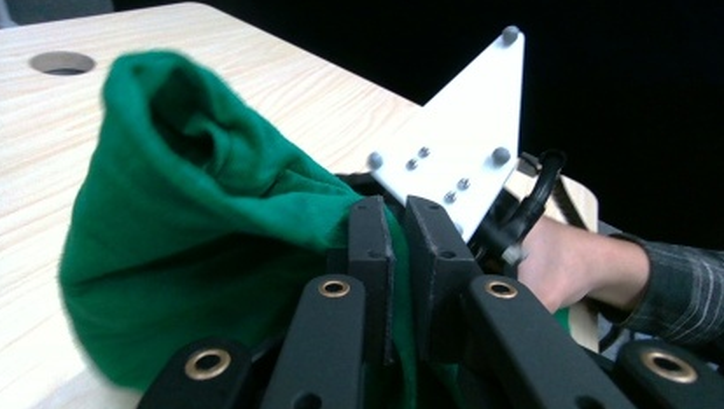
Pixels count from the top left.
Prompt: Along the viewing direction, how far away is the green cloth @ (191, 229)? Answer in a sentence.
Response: I'd say 0.091 m.

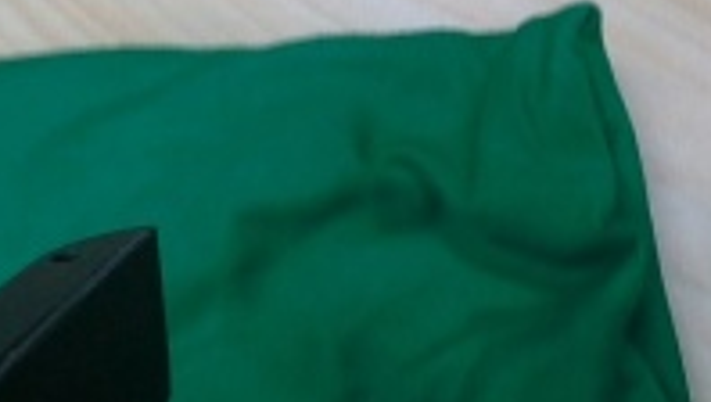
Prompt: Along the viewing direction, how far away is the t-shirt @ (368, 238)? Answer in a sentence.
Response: I'd say 0.161 m.

